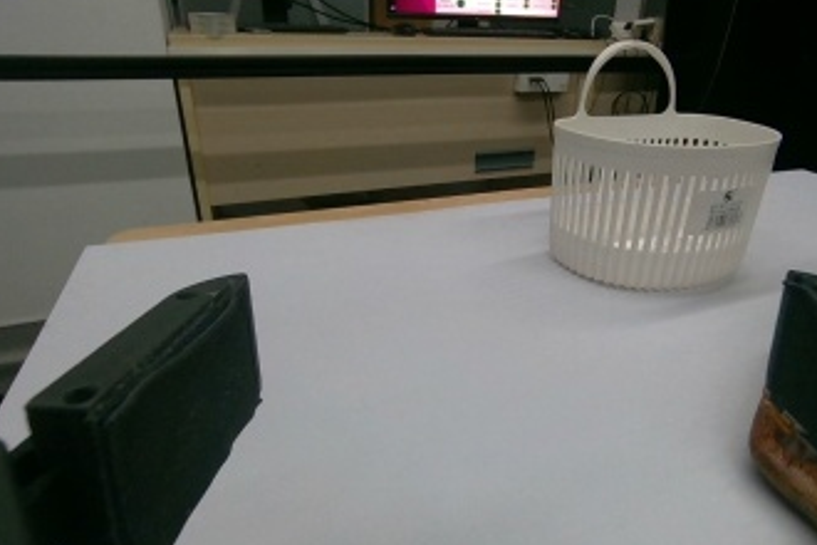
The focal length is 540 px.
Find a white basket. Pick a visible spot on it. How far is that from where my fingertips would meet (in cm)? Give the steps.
Where the fingertips would meet: pixel (499, 296), depth ≈ 11.4 cm
White basket: pixel (659, 177), depth ≈ 32.9 cm
Forward = object depth - fingertip depth = 32.9 - 11.4 = 21.5 cm
Right of the fingertips ≈ 11.7 cm
Down from the fingertips ≈ -5.9 cm
Distance = √(forward² + right² + down²) = √(21.5² + 11.7² + (-5.9)²) = 25.2 cm
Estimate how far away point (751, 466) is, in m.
0.221
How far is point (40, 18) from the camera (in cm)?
109.9
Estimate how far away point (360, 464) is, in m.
0.217
